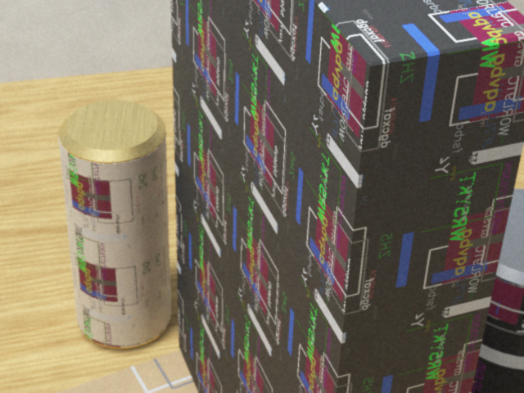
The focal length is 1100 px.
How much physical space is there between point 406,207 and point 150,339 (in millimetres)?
307

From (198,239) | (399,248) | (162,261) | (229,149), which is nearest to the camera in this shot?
(399,248)

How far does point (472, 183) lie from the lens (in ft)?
1.09

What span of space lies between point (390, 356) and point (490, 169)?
0.250 feet

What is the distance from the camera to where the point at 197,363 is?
570 mm

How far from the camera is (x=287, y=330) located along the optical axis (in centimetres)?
40.9

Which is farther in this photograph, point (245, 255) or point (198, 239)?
point (198, 239)

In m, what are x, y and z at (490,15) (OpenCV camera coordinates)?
(0.065, -0.052, 0.316)

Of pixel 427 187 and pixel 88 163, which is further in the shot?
pixel 88 163

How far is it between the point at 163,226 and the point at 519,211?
180mm

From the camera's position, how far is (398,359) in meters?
0.37

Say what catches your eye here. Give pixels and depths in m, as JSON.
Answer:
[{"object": "can", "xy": [117, 221], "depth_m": 0.551}]

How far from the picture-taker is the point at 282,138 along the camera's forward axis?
14.66 inches

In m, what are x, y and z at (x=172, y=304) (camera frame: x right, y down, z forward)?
(-0.052, 0.062, 0.640)

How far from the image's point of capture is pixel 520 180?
0.75 meters

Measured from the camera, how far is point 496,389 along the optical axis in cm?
54.2

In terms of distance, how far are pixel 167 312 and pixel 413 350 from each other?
10.37 inches

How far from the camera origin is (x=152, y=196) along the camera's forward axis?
1.815ft
